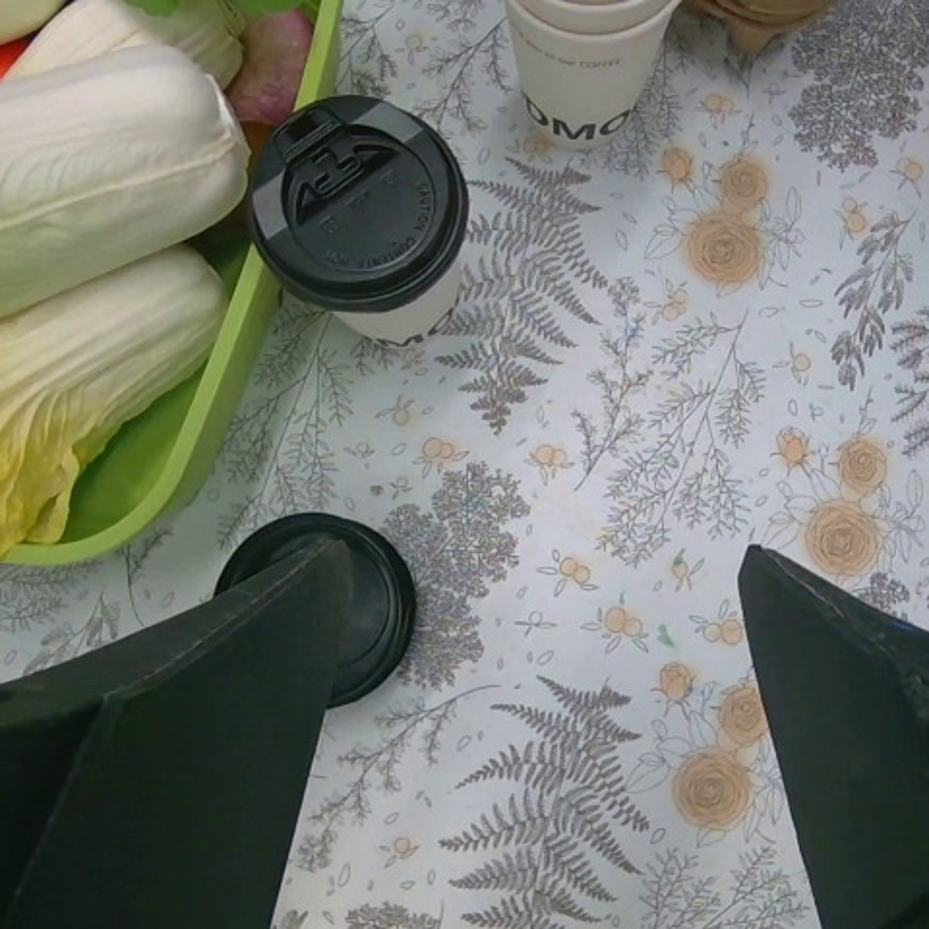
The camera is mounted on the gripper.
If the image were flipped left-to-right, on which side of the black lid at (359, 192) would the cup be, right or left? Answer in JSON. Answer: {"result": "left"}
To shift a digital zoom from framing the cup to framing the black lid, which horizontal direction must the view pan in the image, left or right? Answer in JSON. Answer: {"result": "left"}
